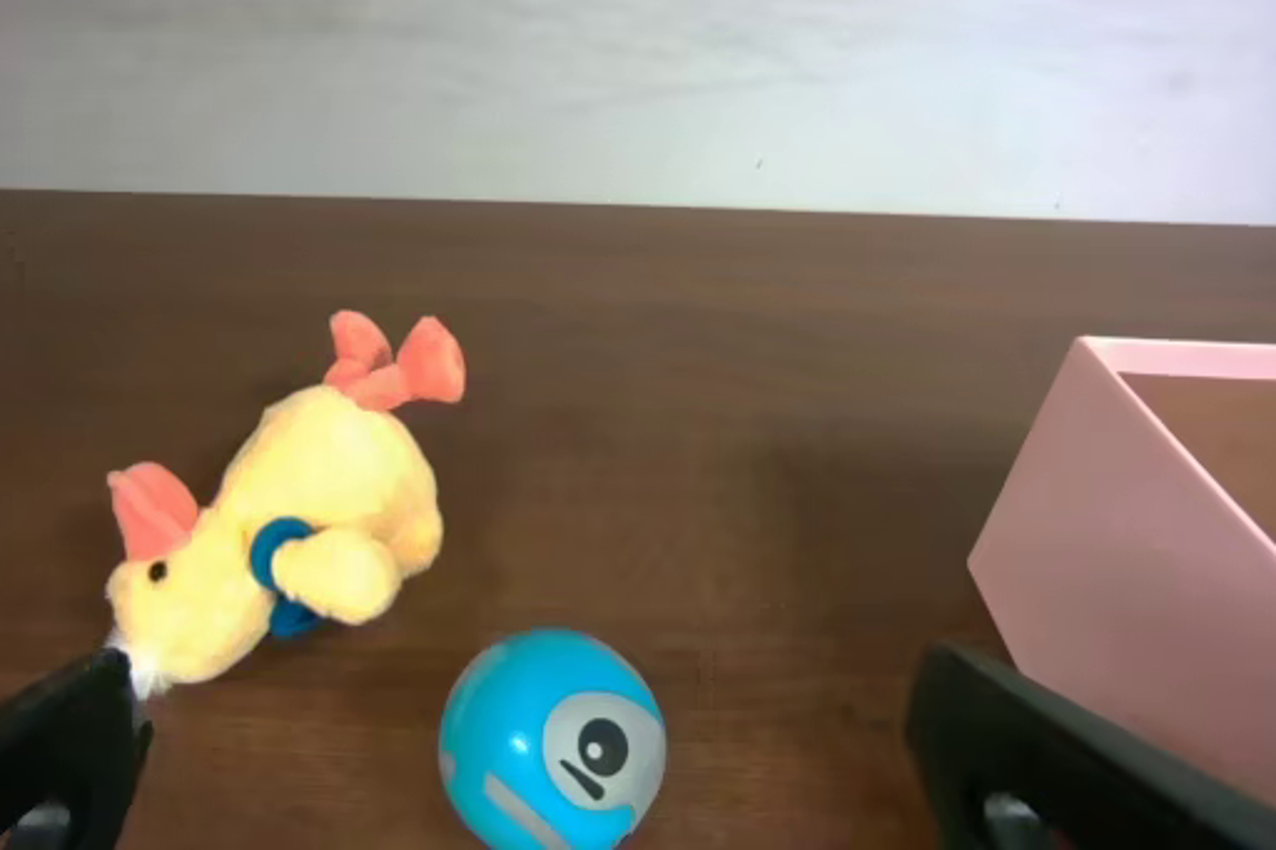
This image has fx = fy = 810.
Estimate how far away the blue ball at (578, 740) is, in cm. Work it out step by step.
Actual size ≈ 5.5 cm
Endpoints: (439, 740), (664, 740)
Size in pixels = 664 − 439 = 225 px
Distance = focal length × actual size / size in pixels = 810 × 5.5 / 225 = 19.8 cm
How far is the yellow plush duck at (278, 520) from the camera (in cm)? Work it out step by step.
Actual size ≈ 13.3 cm
Endpoints: (112, 638), (462, 390)
Size in pixels = √((462 − 112)² + (638 − 390)²) = 429 px
Distance = focal length × actual size / size in pixels = 810 × 13.3 / 429 = 25.1 cm
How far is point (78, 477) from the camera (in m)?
0.343
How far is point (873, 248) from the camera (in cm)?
54.4
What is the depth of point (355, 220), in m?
0.569
